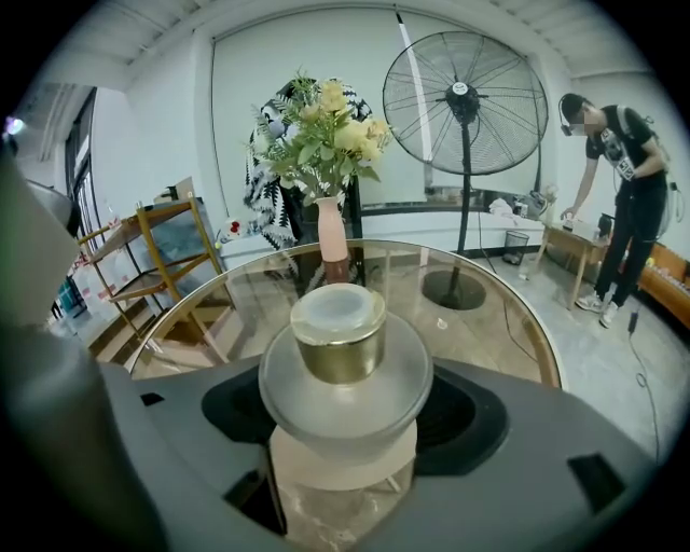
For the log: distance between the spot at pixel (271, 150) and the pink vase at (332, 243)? 8.3 inches
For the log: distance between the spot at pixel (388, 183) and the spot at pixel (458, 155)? 23.9 inches
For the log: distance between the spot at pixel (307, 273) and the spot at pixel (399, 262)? 7.3 inches
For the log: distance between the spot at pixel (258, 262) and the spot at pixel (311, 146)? 12.8 inches
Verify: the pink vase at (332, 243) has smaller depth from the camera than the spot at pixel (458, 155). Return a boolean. true
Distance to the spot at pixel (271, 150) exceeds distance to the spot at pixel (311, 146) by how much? 1.7 inches
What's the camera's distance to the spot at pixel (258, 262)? 16.2 inches
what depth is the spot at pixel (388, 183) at 45.4 inches
